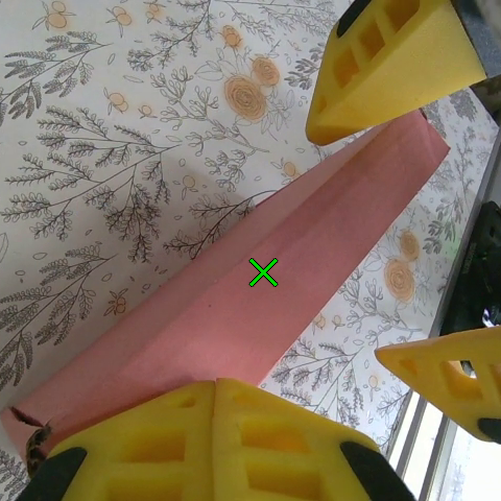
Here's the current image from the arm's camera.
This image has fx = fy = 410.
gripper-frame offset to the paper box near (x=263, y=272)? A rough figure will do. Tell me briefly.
The fingertips need to go 1 centimetre right, 2 centimetres up and 3 centimetres forward.

